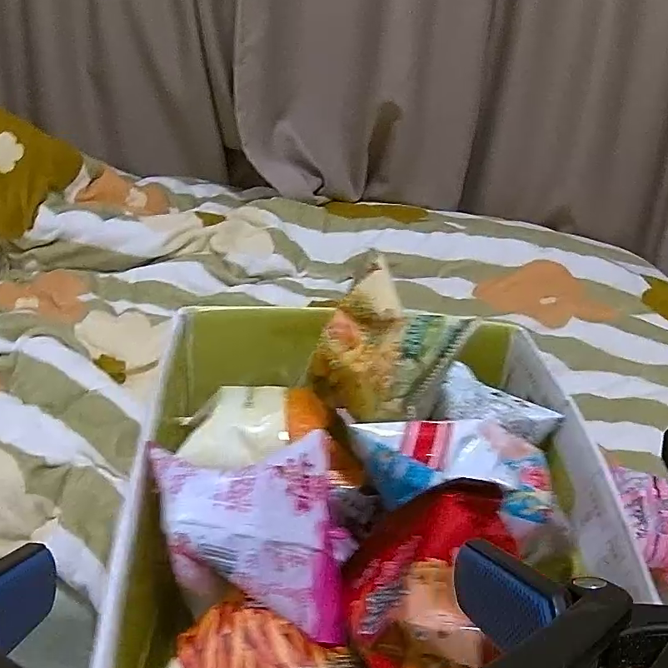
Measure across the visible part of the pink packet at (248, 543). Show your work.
Real size ≈ 6.7 cm
Opposite edges: (170, 551), (332, 536)
Size in pixels = √((332 - 170)² + (551 - 536)²) = 163 px
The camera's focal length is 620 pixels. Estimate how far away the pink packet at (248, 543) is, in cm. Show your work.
Depth = focal length × real size / size in pixels = 620 × 6.7 / 163 = 25.5 cm
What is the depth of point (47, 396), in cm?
71.2
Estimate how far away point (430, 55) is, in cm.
114.0
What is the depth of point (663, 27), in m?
1.01
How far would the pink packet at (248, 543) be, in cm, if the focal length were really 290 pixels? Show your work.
Depth = focal length × real size / size in pixels = 290 × 6.7 / 163 = 11.9 cm
